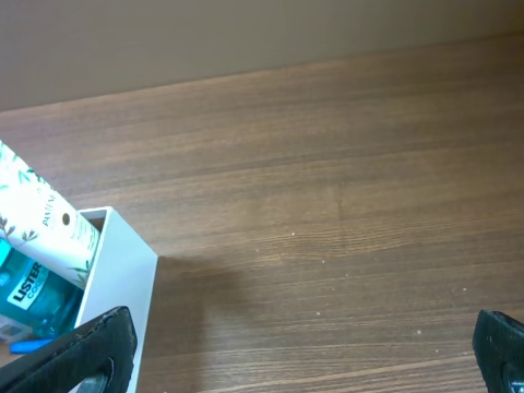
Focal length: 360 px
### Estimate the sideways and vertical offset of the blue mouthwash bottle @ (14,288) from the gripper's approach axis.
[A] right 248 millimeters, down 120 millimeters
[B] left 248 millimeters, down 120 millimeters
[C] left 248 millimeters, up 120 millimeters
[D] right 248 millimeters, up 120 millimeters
B

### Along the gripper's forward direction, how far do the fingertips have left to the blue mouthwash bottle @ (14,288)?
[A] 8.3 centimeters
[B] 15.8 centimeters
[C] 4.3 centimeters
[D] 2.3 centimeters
B

